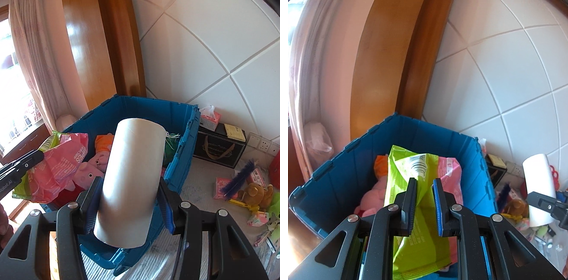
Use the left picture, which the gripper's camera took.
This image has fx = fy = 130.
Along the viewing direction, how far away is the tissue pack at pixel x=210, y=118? Estimated at 53 centimeters.
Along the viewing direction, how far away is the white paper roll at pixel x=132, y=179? Estimated at 9 centimeters.
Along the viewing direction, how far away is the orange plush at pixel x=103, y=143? Estimated at 52 centimeters.
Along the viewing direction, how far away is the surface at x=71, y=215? Estimated at 6 centimeters.
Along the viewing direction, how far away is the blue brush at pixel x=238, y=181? Estimated at 44 centimeters.
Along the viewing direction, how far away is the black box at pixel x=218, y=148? Estimated at 56 centimeters.
